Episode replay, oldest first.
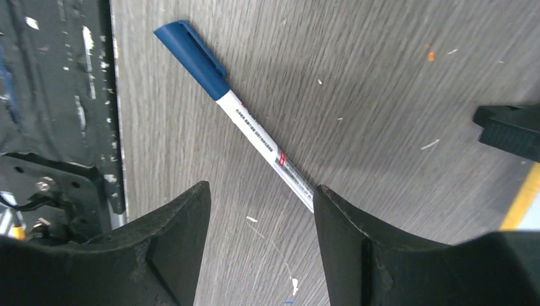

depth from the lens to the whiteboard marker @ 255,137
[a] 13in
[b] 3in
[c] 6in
c
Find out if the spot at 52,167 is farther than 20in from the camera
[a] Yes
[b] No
b
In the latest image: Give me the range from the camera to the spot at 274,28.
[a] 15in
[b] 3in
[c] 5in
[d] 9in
c
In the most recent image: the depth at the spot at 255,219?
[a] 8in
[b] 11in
a
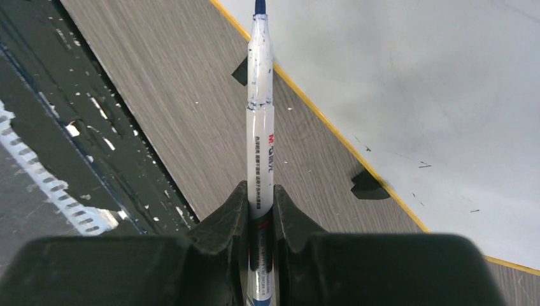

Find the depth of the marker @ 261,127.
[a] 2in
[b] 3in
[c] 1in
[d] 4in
d
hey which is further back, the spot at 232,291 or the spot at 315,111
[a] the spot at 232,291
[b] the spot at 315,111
b
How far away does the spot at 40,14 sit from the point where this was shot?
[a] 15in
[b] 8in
b
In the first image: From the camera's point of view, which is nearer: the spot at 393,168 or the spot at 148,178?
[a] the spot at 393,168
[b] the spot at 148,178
a
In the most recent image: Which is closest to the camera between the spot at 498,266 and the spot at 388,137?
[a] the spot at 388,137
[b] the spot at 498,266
a
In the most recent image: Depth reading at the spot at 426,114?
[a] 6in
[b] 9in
a
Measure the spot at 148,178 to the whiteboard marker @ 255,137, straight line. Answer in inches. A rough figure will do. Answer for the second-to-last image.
4in
